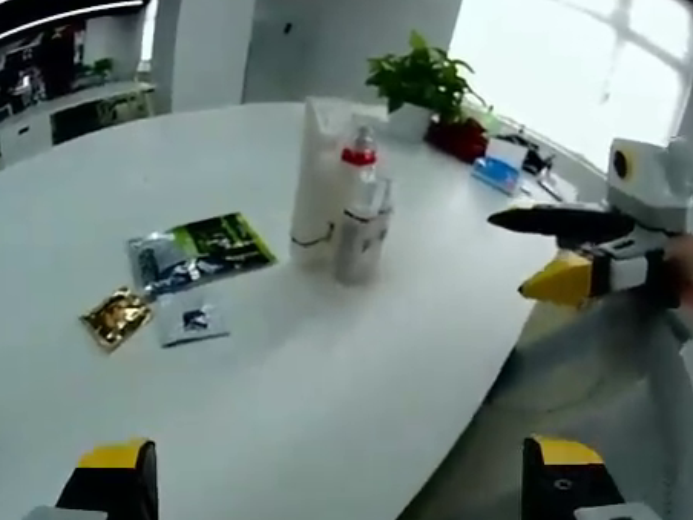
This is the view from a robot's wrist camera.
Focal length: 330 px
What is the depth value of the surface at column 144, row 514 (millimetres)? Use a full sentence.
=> Seen from the camera, the surface at column 144, row 514 lies at a depth of 52 millimeters.
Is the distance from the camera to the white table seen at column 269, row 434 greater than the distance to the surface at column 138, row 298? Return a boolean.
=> False
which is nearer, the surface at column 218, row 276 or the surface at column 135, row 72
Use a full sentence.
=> Between the surface at column 218, row 276 and the surface at column 135, row 72, the one that comes first in depth is the surface at column 218, row 276.
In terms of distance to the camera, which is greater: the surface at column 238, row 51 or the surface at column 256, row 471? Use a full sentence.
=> Comparing the surface at column 256, row 471 and the surface at column 238, row 51, the more distant object is the surface at column 238, row 51.
